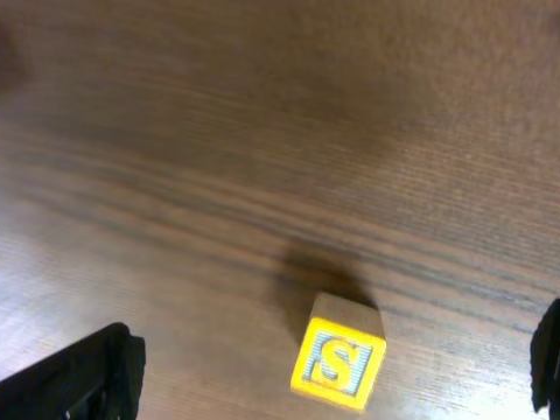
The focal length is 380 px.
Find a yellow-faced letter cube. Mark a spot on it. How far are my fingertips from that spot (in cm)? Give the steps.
Where the fingertips would meet: pixel (317, 347), depth ≈ 9.5 cm
Yellow-faced letter cube: pixel (343, 345), depth ≈ 7.7 cm
Ahead = object depth - fingertip depth = 7.7 - 9.5 = -1.8 cm
Right of the fingertips ≈ 0.5 cm
Down from the fingertips ≈ -0.7 cm
Straight-line distance = √(ahead² + right² + down²) = √((-1.8)² + 0.5² + (-0.7)²) = 2.0 cm
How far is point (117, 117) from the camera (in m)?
0.169
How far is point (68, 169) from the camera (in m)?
0.173
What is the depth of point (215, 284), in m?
0.174
